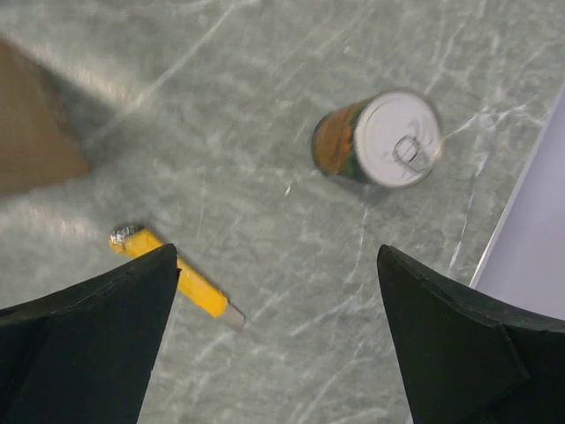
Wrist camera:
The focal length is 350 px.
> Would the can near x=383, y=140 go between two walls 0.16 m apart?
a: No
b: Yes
b
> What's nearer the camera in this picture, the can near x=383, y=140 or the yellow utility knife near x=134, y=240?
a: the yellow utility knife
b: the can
b
